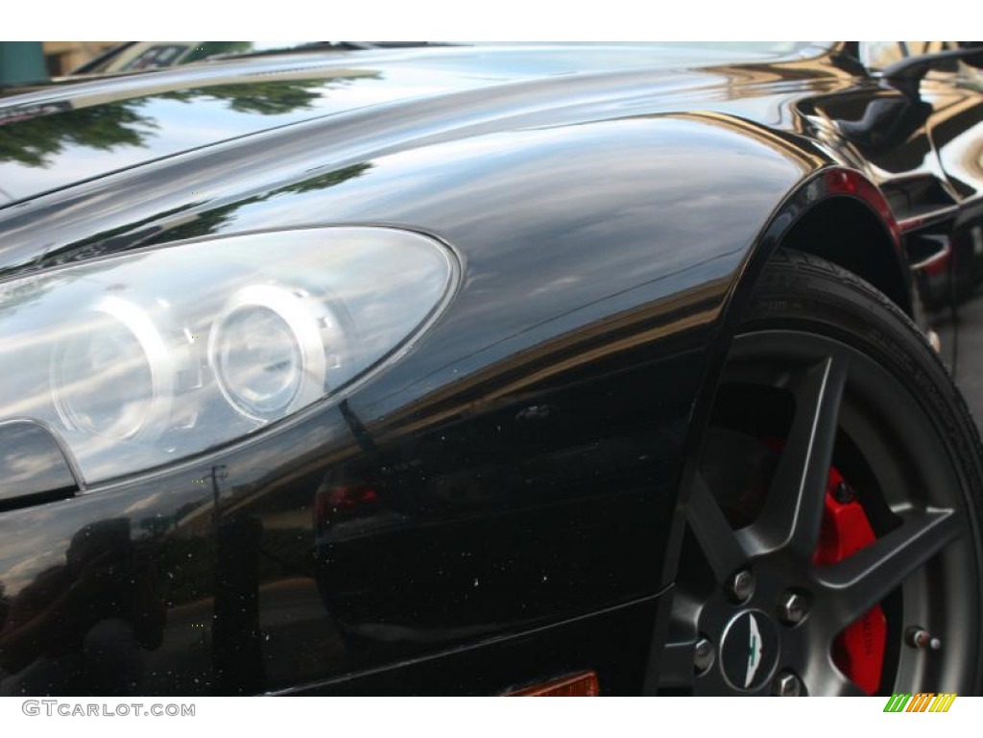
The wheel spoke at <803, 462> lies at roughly 1.61 m from the camera.
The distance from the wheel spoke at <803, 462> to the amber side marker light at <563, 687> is 0.35 m.
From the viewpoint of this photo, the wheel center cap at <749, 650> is 1.57 m away.
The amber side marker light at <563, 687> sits 1.39 m from the camera.
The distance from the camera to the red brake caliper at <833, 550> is 1.70 m.
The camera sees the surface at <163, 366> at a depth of 1.28 m.
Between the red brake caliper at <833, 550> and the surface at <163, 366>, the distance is 0.69 m.
